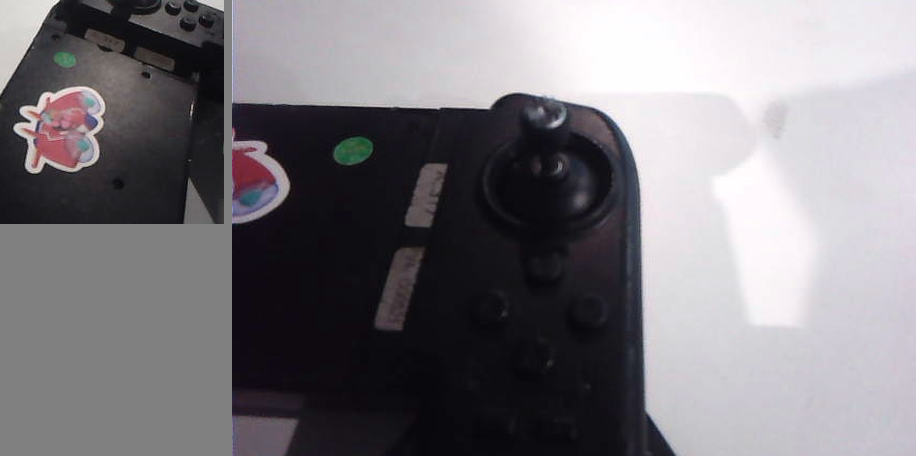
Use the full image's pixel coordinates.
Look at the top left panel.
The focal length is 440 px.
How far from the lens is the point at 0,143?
0.502 ft

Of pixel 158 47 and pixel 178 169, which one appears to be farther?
pixel 158 47

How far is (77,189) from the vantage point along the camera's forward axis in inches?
5.97

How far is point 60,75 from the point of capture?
0.187 meters

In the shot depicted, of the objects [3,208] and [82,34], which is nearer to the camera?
[3,208]

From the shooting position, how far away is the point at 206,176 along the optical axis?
221 millimetres

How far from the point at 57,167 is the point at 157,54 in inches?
3.55

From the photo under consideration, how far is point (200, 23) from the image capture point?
230mm

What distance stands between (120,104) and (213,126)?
7.9 cm

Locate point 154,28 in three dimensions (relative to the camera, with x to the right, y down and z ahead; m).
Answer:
(0.020, -0.040, 0.215)

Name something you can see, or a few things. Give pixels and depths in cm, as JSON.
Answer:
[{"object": "red-and-white cartoon sticker", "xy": [63, 129], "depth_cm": 16.7}]

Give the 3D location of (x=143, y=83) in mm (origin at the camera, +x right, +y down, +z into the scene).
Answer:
(14, -13, 201)

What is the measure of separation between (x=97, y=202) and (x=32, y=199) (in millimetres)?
23

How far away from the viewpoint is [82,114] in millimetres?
176

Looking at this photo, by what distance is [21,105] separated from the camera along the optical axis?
0.168 m

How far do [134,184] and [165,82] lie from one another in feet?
0.205

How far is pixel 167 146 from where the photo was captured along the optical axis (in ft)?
0.593

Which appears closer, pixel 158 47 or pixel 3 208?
pixel 3 208
